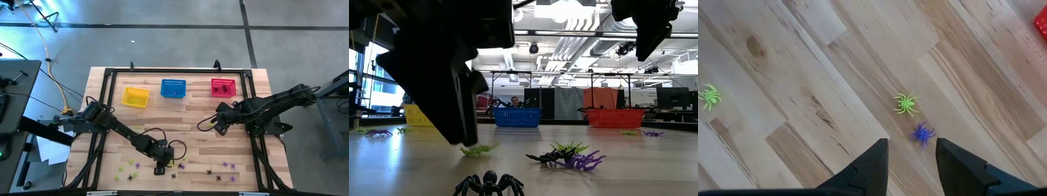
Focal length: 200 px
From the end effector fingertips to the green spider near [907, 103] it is 15.3 cm.
